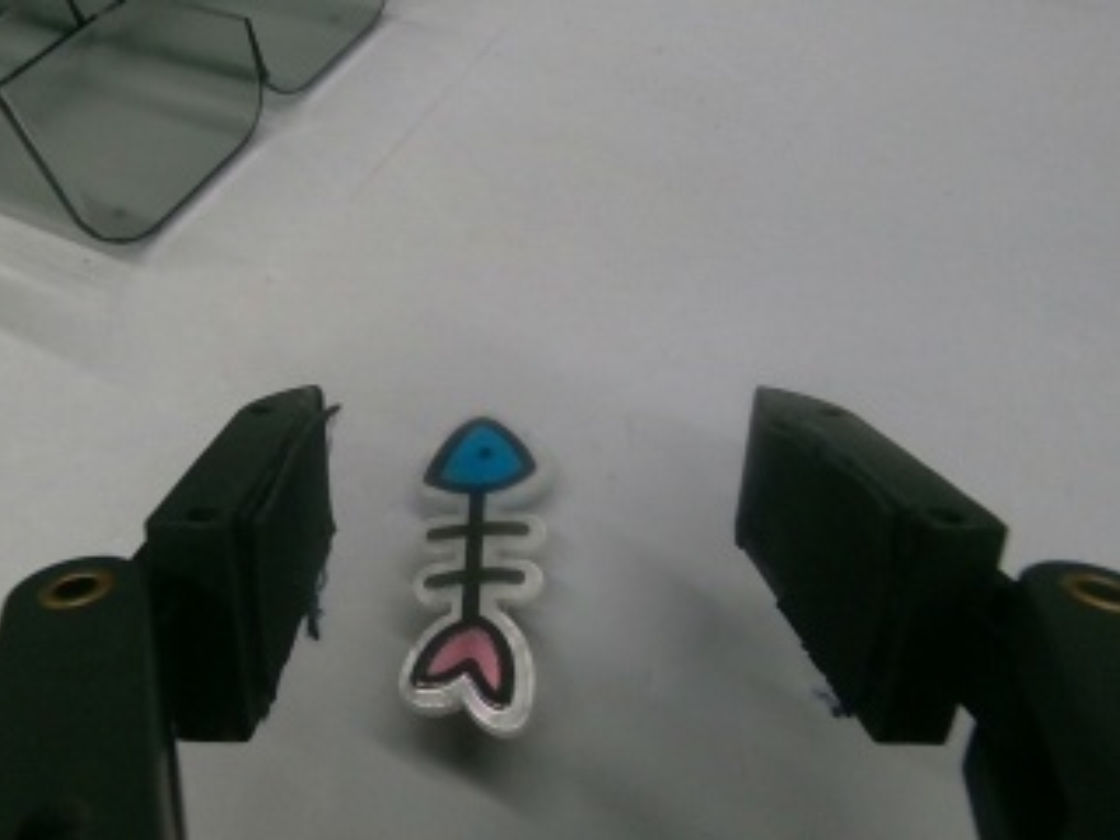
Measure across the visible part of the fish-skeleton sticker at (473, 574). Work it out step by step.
Actual span ≈ 1.7 cm
Opposite edges: (424, 568), (542, 583)
Span in the image = √((542 - 424)² + (583 - 568)²) = 119 px
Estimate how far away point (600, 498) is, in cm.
12.4
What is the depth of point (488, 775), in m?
0.101
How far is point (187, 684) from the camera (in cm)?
6.8
